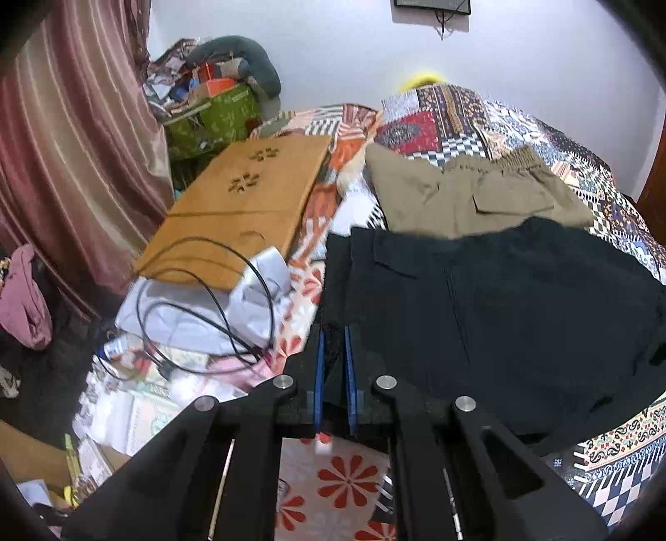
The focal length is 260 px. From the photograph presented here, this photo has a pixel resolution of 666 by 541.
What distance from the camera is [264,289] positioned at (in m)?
0.322

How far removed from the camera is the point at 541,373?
5.21 inches

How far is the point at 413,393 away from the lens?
0.074 m

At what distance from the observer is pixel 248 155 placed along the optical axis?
612 mm

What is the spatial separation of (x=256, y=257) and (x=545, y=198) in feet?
1.351

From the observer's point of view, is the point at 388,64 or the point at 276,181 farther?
the point at 388,64

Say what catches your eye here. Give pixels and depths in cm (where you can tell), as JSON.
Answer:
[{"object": "wooden lap board", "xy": [250, 200], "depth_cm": 47.6}, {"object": "curtain", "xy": [63, 146]}, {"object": "black cable", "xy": [208, 291]}, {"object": "patterned bed cover", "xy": [479, 121], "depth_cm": 46.8}]

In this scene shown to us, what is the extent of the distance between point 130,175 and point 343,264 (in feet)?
4.531

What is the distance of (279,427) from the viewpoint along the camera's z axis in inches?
2.54

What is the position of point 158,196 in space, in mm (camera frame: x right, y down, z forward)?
(-990, -410, 1150)

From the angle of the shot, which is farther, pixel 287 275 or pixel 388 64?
pixel 388 64

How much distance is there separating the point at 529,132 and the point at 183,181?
1.817 metres

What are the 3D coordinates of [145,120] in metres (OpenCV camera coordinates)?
(-1.051, -0.829, 0.941)

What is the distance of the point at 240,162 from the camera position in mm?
592

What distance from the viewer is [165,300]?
444 millimetres

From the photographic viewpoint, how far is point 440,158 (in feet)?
1.346

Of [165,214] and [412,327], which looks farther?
[165,214]

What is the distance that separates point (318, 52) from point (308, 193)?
46.97 inches
